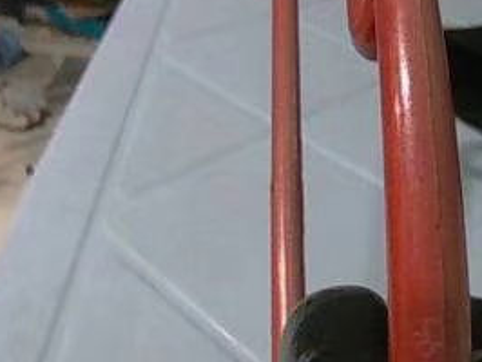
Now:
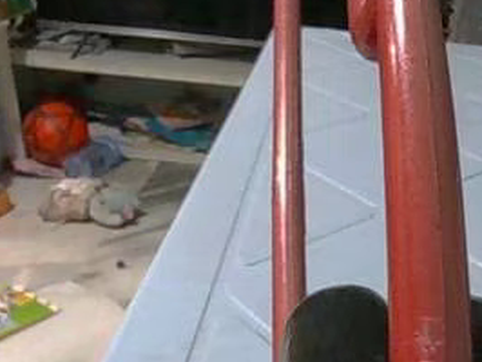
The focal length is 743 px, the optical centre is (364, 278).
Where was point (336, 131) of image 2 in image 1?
[233, 34]
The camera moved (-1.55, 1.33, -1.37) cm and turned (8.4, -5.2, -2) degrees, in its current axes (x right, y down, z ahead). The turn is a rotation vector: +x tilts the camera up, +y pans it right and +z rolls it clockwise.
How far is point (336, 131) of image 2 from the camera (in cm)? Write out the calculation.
Match in image 1: (233, 34)
Lens distortion: small
Corrected for the turn = (233, 34) rotated by (-8.4, 5.2, 2) degrees = (311, 149)
Parallax in x = 311 − 336 = -25 px
Pixels from centre = 311 − 364 = -53 px
Depth = (focal length × move right − pixels from centre × move ahead) ÷ parallax = (743 × (-1.55) − (-53) × (-1.37)) ÷ (-25) = (-1151.65 − 72.61) ÷ (-25) = -1224.26 ÷ (-25) = 49.0 cm
